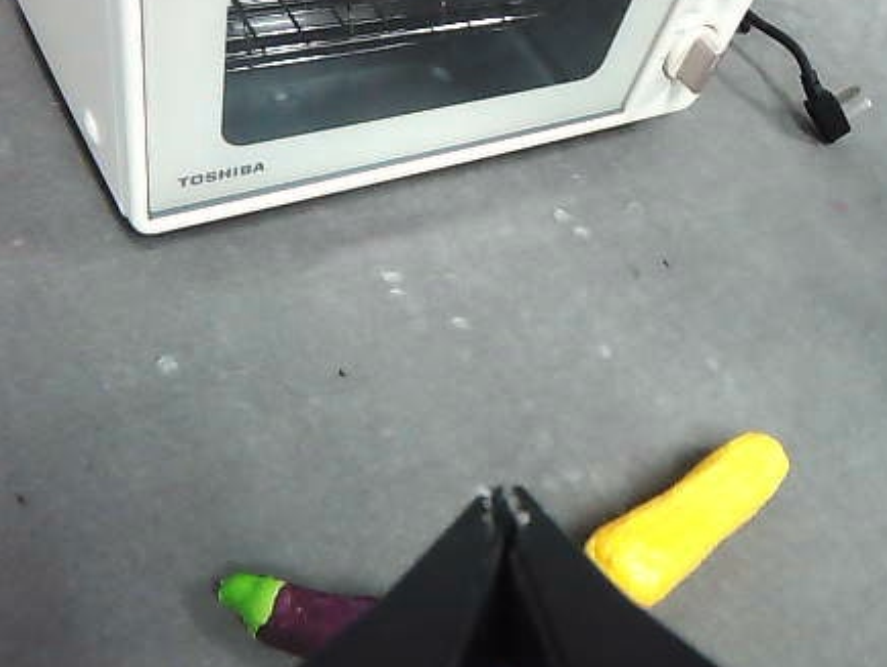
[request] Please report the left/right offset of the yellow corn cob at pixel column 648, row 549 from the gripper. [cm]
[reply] Right 6.2 cm
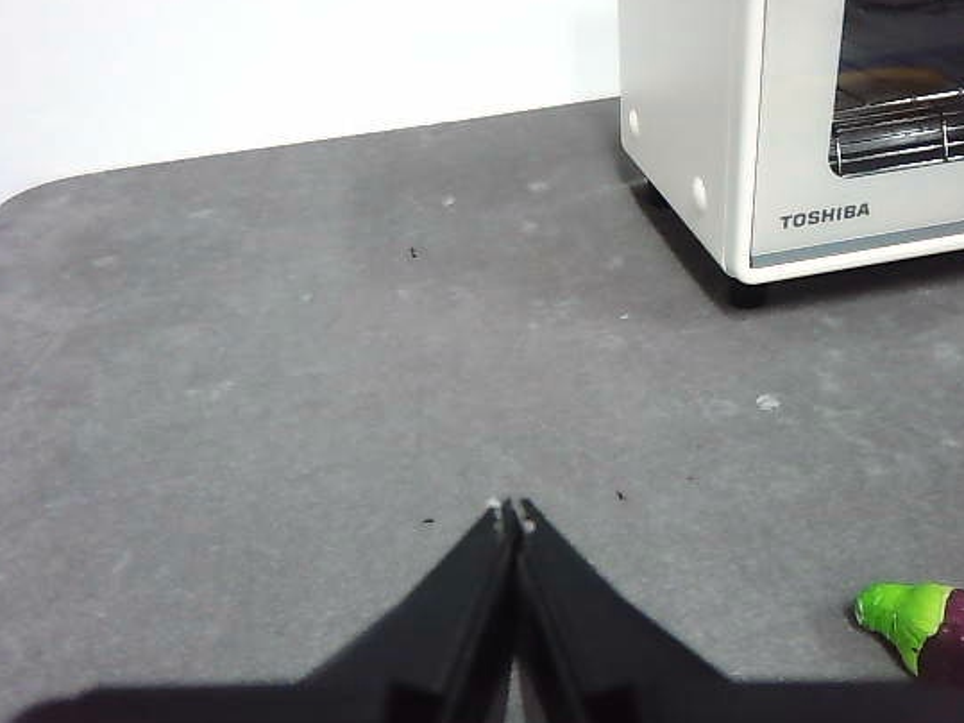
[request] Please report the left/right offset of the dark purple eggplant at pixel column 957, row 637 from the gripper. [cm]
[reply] Right 11.7 cm
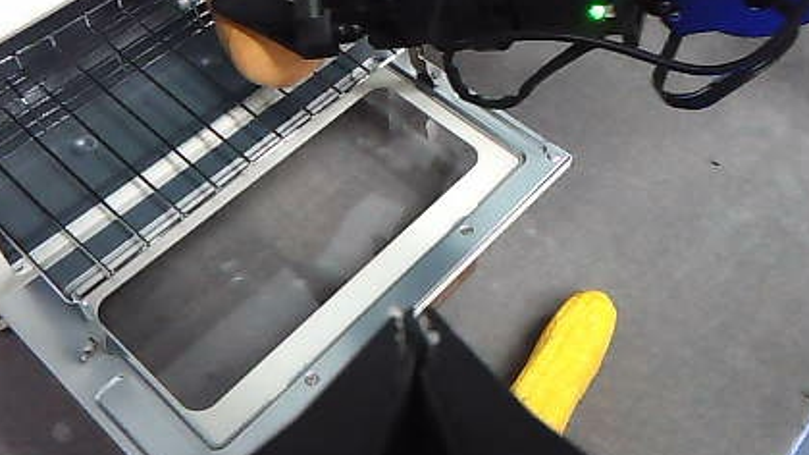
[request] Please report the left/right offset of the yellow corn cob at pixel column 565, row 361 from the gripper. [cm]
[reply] Right 7.8 cm
